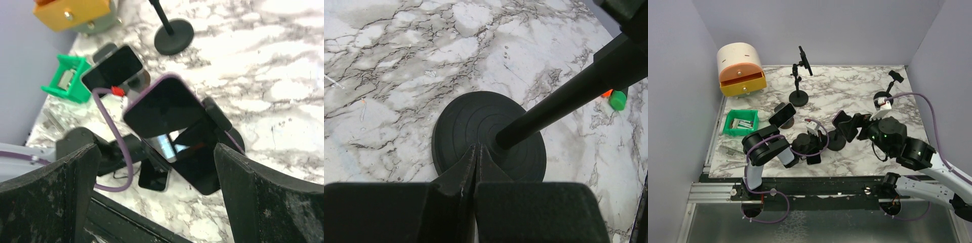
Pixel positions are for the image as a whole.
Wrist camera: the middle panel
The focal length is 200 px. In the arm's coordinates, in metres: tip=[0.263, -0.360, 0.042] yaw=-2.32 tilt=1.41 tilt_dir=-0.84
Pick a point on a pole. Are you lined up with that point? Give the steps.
Pole: at (551, 109)
Where the gripper would land if lowered vertically: (464, 160)
Error right in the picture ≈ 0.020 m
Error up in the picture ≈ 0.006 m
Picture right, in the arm's axes = (cos(yaw), sin(yaw)) = (cos(-2.32), sin(-2.32)) = (-0.681, -0.732)
Picture up, in the arm's axes = (-sin(yaw), cos(yaw)) = (0.732, -0.681)
Move = error right * picture right + error up * picture up = 0.020 * (-0.681, -0.732) + 0.006 * (0.732, -0.681) = (-0.009, -0.019) m
Goal = tip + move = (0.263, -0.360) + (-0.009, -0.019) = (0.254, -0.379) m
Distance to move = sqrt((-0.009)^2 + (-0.019)^2) = 0.021 m
Lined up (within 0.02 m)? 0.021 >= 0.02, so no
